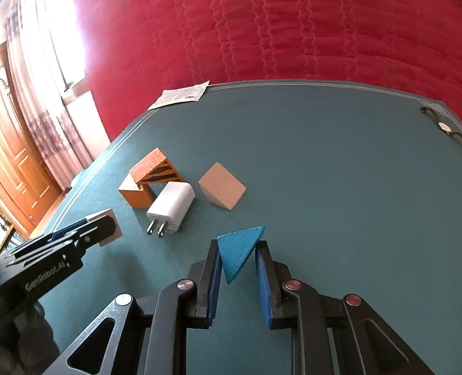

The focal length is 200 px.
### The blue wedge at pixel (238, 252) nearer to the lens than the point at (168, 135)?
yes

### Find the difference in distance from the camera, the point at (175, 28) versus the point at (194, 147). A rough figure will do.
around 13 cm

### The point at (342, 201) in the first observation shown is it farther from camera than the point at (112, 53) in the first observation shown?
no

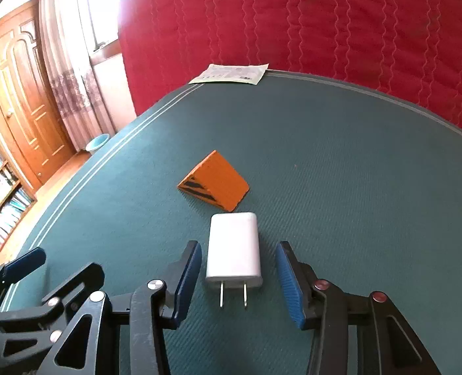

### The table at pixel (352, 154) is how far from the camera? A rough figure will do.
around 18 cm

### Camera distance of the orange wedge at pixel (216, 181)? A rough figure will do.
around 15 cm

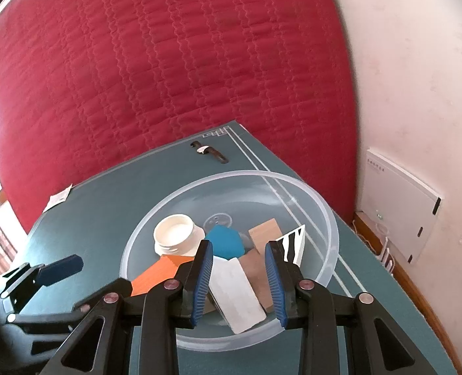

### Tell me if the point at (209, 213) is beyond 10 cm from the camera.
yes

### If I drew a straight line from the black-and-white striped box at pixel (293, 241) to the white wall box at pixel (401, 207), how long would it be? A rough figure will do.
around 72 cm

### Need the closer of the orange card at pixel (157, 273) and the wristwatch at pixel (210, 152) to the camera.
the orange card

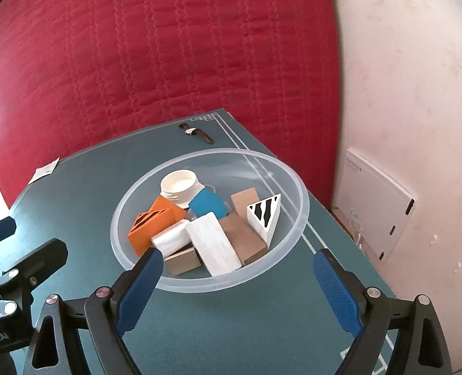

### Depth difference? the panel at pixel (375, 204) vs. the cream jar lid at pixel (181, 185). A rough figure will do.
around 41 cm

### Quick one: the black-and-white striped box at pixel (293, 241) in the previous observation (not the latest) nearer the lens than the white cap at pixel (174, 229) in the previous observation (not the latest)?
yes

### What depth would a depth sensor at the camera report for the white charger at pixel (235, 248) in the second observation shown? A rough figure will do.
around 11 cm

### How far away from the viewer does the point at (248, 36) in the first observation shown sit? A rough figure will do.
around 38 cm

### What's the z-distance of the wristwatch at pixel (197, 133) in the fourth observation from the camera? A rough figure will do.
around 46 cm

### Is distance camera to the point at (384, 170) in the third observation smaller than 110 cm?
yes

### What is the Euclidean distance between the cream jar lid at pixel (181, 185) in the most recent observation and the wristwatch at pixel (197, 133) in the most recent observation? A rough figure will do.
around 24 cm

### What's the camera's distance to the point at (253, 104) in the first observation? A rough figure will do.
around 34 cm

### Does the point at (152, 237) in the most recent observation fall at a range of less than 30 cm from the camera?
yes

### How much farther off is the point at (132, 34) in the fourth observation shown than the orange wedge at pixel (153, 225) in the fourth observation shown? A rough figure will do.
around 25 cm

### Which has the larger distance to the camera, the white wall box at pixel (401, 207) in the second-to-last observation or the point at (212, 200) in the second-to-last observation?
the white wall box at pixel (401, 207) in the second-to-last observation

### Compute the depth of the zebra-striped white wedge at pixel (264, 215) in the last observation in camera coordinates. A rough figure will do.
around 19 cm

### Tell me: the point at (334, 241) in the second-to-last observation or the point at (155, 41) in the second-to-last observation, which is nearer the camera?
the point at (334, 241) in the second-to-last observation

